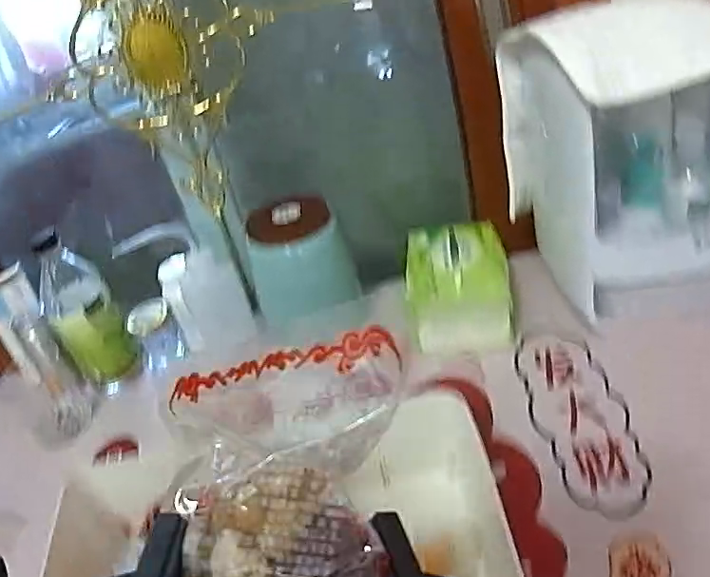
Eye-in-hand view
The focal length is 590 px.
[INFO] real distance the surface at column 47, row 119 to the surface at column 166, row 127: 13.6 cm
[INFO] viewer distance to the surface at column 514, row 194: 59.5 cm
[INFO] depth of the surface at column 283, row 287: 57.5 cm
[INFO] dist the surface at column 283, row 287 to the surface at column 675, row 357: 39.3 cm
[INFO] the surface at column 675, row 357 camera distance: 49.8 cm
